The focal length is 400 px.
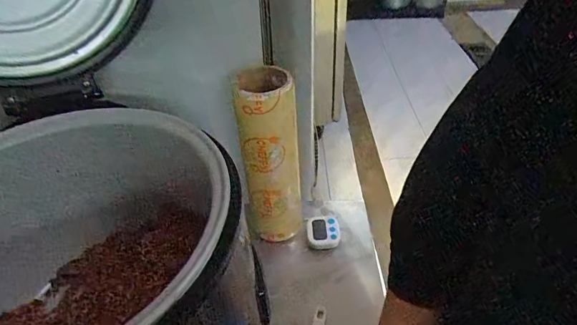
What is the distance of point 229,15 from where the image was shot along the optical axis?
0.463m

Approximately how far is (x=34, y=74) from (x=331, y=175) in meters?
1.693

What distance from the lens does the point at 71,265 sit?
602 mm

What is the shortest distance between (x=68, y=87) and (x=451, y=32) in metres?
2.560

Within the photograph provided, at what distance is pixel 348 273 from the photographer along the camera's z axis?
0.695 meters

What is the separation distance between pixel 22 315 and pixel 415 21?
250.2 cm

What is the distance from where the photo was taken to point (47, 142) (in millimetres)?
513

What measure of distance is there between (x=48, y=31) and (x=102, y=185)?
20.9cm

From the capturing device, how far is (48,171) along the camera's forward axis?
53.7 cm

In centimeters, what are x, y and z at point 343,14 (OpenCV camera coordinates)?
(21.3, -57.5, 157.4)

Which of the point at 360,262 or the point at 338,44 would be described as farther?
the point at 338,44

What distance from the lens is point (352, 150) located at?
83.48 inches

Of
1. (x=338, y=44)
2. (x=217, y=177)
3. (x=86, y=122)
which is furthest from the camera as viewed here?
(x=338, y=44)

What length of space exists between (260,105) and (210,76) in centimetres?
14.8

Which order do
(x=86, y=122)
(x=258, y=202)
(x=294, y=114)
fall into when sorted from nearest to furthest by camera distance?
(x=86, y=122) < (x=294, y=114) < (x=258, y=202)

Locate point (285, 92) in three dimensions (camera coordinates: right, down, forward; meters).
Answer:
(-0.004, -0.098, 0.566)

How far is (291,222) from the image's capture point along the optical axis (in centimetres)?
75.0

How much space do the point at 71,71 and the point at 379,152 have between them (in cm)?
178.2

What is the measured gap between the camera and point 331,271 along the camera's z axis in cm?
69.3

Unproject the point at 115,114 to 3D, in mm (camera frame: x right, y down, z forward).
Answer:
(-219, -60, 512)

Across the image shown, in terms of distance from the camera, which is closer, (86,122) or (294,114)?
(86,122)

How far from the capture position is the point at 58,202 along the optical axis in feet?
1.869
